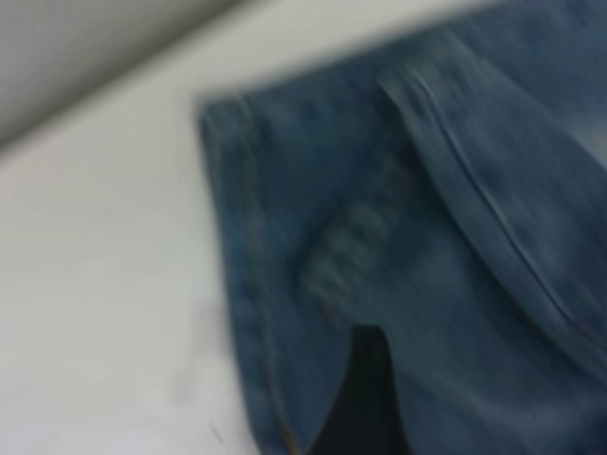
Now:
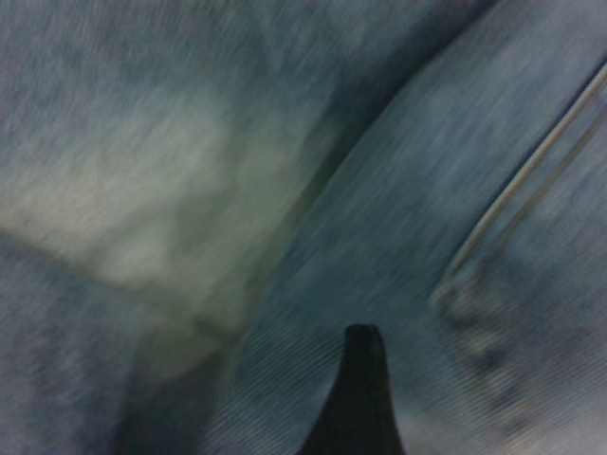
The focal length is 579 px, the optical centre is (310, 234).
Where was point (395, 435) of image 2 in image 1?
on the gripper
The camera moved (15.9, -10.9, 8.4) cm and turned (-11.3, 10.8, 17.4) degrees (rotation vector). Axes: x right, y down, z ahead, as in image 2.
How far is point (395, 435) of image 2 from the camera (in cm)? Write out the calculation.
Match in image 1: it moves with the camera, so can't triangulate
Estimated depth ≈ 8.6 cm
